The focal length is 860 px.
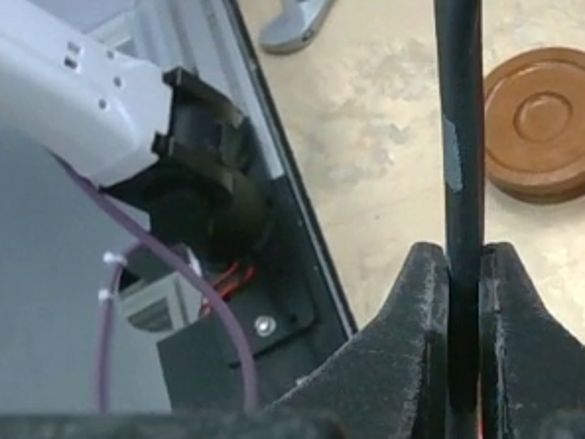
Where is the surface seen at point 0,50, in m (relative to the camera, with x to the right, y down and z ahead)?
(-0.139, -0.084, 0.452)

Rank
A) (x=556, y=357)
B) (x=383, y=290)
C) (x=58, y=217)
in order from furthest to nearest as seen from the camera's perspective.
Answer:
1. (x=58, y=217)
2. (x=383, y=290)
3. (x=556, y=357)

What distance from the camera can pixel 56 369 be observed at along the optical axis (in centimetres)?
67.7

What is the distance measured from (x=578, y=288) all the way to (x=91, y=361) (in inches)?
13.92

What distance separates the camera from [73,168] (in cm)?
52.3

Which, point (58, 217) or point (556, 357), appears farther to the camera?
point (58, 217)

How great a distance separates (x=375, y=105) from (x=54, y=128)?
0.26 m

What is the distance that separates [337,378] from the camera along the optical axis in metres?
0.09

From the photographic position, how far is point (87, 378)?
0.66 meters

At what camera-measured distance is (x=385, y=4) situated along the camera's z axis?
70.2 centimetres

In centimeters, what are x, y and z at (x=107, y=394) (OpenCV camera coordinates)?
(-12.4, 12.1, 64.4)

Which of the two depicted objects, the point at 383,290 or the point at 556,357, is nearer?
the point at 556,357

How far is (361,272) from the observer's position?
60.0 centimetres

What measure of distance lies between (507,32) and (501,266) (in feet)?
1.80

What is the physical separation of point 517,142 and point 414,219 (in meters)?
0.09

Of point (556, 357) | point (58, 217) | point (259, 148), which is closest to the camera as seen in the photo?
point (556, 357)

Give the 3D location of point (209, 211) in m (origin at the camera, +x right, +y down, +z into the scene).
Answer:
(-0.048, -0.005, 0.557)

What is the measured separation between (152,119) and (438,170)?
20.8cm

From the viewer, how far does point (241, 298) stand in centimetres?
62.1

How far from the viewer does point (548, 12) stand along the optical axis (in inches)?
24.59

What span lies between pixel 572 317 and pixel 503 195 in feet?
0.33

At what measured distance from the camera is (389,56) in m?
0.68

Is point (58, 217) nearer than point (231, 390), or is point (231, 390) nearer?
point (231, 390)
